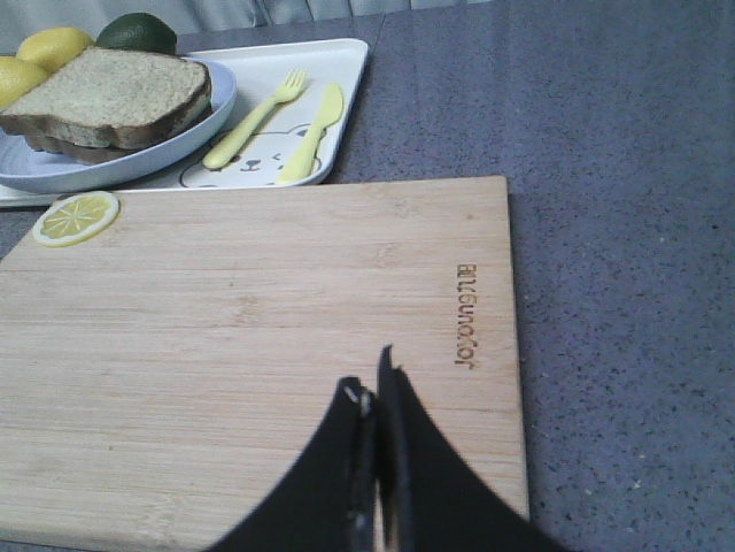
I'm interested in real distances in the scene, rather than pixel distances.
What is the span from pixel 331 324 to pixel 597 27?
0.440 meters

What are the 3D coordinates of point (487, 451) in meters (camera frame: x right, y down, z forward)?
(0.050, 0.076, 0.229)

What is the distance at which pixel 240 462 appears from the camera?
0.242 metres

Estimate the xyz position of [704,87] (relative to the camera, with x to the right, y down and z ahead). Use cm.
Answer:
(26.3, -13.4, 44.0)

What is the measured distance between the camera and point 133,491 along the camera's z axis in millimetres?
240

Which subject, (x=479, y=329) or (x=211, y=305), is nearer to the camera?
(x=479, y=329)

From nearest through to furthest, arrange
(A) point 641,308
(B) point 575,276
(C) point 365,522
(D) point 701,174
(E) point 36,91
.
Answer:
(C) point 365,522
(A) point 641,308
(B) point 575,276
(D) point 701,174
(E) point 36,91

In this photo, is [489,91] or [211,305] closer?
[211,305]

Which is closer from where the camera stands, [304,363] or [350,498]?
[350,498]

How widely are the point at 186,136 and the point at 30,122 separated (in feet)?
0.396

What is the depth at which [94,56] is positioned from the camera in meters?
0.487

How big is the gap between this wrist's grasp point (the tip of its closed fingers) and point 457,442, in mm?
129

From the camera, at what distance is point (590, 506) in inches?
8.80

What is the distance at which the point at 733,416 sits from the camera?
242 millimetres

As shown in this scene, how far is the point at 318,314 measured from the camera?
29.8 cm

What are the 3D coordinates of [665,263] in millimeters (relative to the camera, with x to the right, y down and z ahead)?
(165, 1, 312)

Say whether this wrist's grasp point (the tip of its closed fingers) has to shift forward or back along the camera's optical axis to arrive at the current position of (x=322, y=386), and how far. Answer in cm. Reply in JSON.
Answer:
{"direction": "forward", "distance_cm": 14.7}

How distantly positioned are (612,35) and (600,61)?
0.058 metres

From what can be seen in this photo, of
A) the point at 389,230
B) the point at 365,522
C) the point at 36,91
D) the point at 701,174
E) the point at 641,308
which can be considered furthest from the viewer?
the point at 36,91

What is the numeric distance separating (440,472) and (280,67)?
1.860 ft

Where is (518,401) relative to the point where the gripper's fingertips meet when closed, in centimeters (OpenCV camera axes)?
(6.3, 2.8, 12.7)

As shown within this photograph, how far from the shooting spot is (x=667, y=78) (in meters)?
0.458

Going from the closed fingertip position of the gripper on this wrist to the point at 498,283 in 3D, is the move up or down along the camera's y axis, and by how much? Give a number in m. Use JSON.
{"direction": "up", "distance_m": 0.021}

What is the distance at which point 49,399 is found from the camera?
0.283 meters

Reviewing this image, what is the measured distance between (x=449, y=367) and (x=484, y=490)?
0.624 feet

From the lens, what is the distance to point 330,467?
79 millimetres

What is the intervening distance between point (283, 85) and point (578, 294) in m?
0.352
